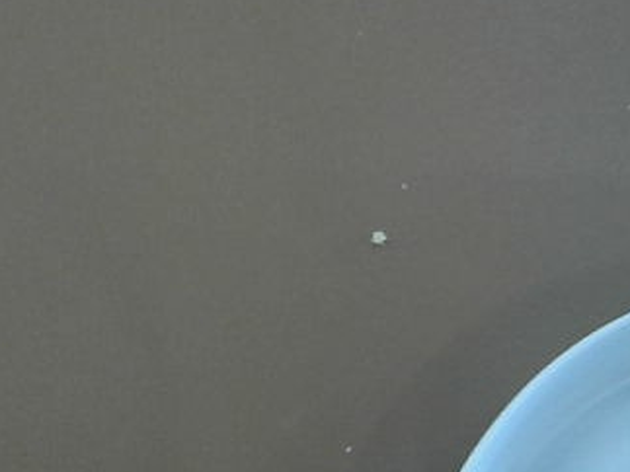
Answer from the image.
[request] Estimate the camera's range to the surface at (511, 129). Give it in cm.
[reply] 22.8
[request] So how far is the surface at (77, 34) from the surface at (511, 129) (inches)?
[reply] 4.4
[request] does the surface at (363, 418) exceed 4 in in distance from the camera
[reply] yes
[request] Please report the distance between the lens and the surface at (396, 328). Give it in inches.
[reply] 8.4
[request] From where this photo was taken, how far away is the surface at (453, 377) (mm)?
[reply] 212
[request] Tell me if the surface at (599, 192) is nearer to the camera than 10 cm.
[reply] no
